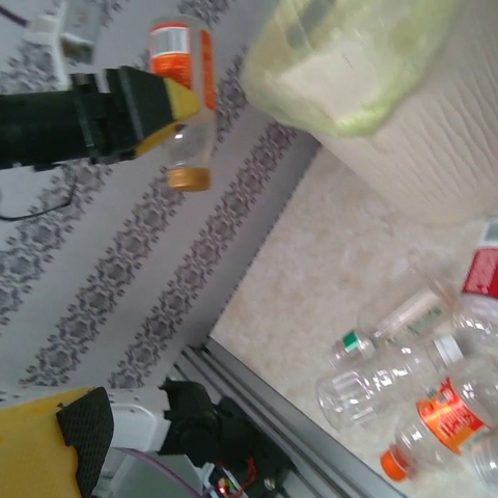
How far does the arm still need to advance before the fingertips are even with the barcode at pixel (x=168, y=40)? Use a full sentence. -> The forward offset of the barcode at pixel (x=168, y=40) from the gripper's fingertips along the gripper's pointing direction is 34.5 centimeters.
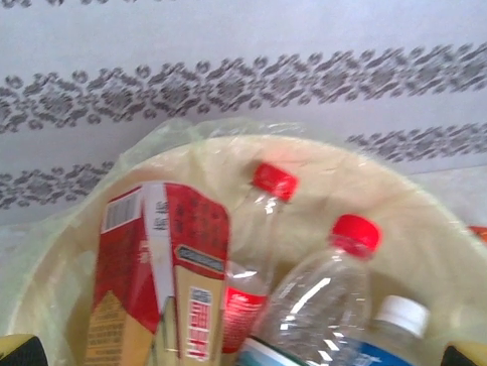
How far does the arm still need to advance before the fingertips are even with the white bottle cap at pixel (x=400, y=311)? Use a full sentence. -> The forward offset of the white bottle cap at pixel (x=400, y=311) from the gripper's fingertips along the gripper's pointing direction is 14.4 centimeters.
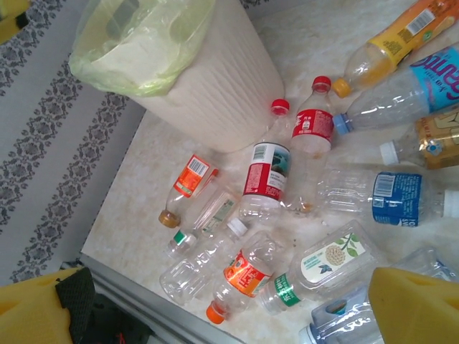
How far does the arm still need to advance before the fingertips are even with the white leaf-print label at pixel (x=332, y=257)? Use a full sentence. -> The forward offset of the white leaf-print label at pixel (x=332, y=257) from the gripper's fingertips along the gripper's pointing direction is 18.7 centimeters.
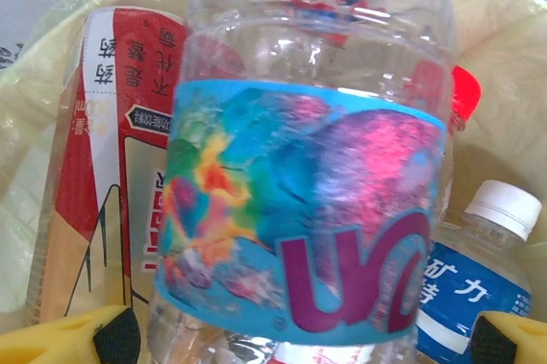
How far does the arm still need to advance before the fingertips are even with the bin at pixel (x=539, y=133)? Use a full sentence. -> The forward offset of the bin at pixel (x=539, y=133) from the gripper's fingertips along the gripper's pointing direction is 8.9 centimeters.
